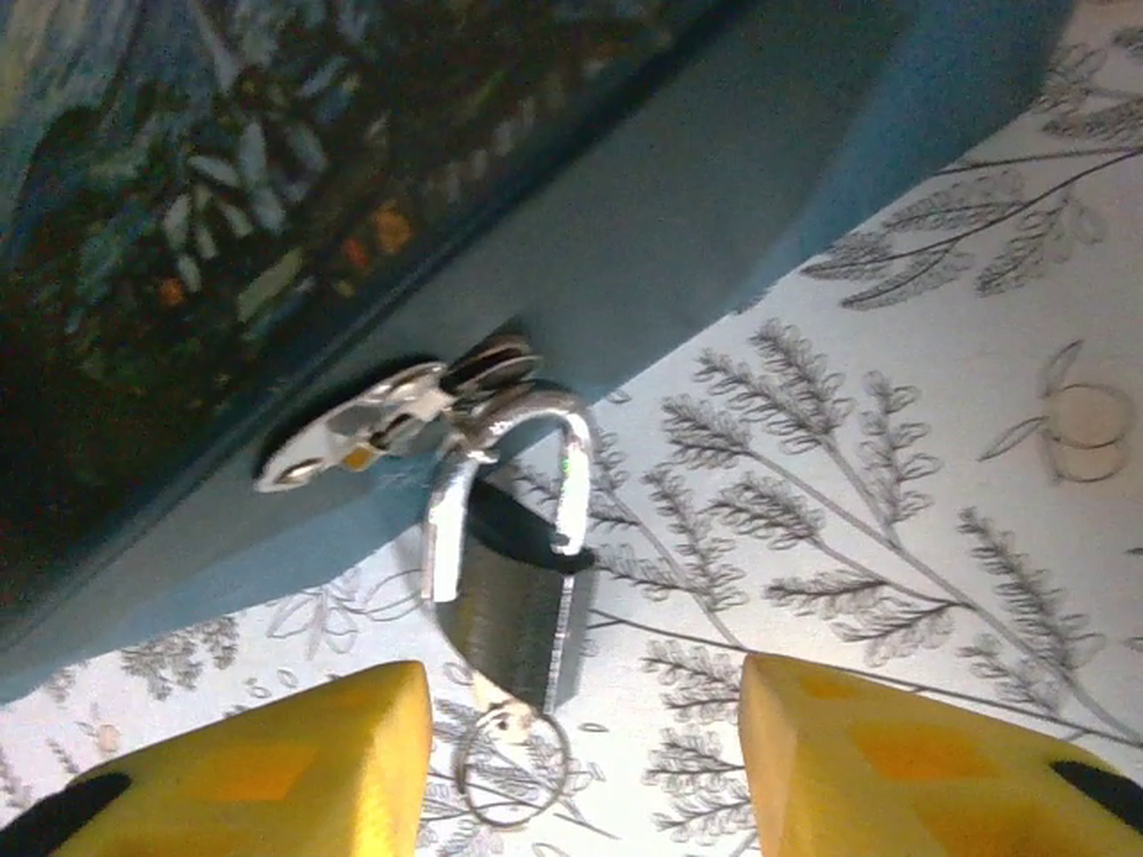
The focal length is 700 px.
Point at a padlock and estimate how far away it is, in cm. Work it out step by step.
Location: (509, 588)
Edge pixels: (423, 543), (589, 551)
Span in pixels = √((589 - 423)² + (551 - 543)²) = 166 px
True span ≈ 2.8 cm
Distance from the camera = focal length × true span / span in pixels = 700 × 2.8 / 166 = 11.8 cm
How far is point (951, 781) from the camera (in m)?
0.062
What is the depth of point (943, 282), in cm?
10.1
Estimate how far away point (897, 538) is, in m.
0.105
